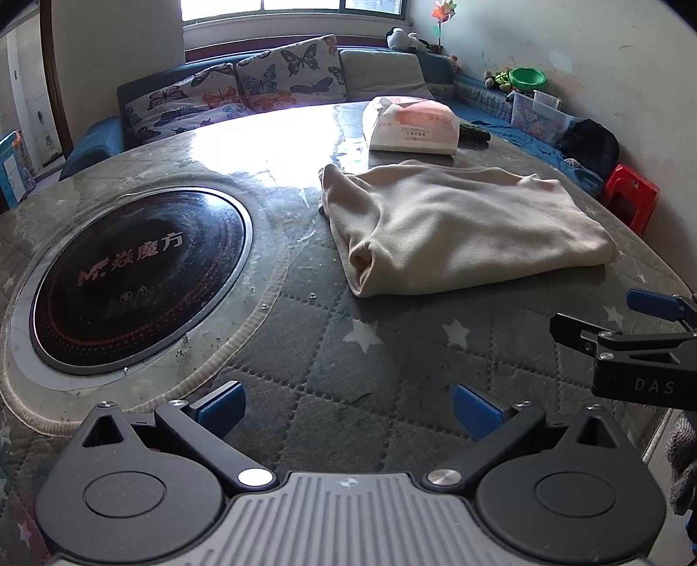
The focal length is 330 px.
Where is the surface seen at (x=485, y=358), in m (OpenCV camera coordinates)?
(0.084, 0.032, 0.187)

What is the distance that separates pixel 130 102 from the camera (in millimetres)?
1140

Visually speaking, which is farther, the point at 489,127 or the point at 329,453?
the point at 489,127

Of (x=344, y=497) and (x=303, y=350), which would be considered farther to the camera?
(x=303, y=350)

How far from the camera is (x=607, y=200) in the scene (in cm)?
128.2

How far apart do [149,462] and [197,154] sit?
0.437 metres

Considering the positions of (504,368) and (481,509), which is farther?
(504,368)

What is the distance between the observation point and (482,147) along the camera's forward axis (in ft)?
1.454

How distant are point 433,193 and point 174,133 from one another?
4.673 ft

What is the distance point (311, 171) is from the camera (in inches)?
13.26

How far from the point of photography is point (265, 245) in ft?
0.813

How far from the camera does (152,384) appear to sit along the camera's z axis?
162 mm

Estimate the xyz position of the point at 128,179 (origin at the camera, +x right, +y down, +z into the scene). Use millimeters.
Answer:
(-302, -174, 340)

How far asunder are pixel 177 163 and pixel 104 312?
0.863 ft

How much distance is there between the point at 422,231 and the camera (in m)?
0.225

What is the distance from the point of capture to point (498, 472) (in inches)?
2.29

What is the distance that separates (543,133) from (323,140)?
6.052ft

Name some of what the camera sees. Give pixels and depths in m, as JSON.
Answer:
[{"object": "round black cooktop", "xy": [135, 279], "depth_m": 0.221}, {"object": "beige garment", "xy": [461, 227], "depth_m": 0.240}, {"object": "quilted star-pattern table", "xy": [348, 348], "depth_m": 0.188}, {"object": "pink-and-white tissue pack", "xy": [411, 126], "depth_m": 0.359}]
